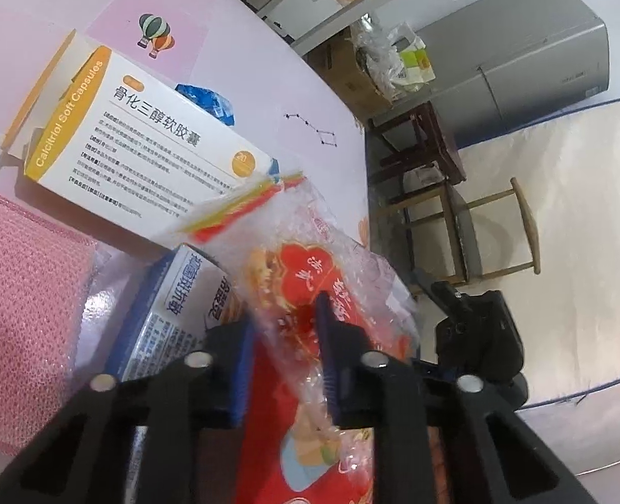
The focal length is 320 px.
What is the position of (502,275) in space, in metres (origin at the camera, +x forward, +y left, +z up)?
(1.228, -0.871, -0.120)

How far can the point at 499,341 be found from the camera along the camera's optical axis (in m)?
0.214

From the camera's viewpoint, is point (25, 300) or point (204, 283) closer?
point (25, 300)

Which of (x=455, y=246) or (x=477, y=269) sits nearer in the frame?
(x=455, y=246)

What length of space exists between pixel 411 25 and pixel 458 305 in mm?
2106

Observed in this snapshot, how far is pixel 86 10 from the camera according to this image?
13.5cm

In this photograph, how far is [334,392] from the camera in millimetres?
76

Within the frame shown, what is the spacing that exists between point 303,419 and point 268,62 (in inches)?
12.92

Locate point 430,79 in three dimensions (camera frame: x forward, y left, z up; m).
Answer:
(1.358, -0.639, 0.868)

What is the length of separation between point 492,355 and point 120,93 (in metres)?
0.304

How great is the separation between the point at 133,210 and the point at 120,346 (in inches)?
2.47

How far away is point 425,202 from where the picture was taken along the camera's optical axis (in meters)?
1.659

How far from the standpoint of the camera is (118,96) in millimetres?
110

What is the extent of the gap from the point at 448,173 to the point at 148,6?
52.66 inches

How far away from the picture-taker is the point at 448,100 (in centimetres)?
145.8

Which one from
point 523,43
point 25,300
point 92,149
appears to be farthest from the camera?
point 523,43

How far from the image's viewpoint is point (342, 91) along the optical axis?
1240mm

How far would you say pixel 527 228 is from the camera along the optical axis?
3.892 feet

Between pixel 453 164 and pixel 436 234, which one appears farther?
pixel 436 234

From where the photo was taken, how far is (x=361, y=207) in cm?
36.6

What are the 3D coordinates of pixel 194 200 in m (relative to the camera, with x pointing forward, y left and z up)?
(0.148, 0.057, 0.025)

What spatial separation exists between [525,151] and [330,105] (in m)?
1.610

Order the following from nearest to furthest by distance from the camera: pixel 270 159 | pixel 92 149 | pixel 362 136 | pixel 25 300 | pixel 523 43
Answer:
pixel 25 300
pixel 92 149
pixel 270 159
pixel 362 136
pixel 523 43
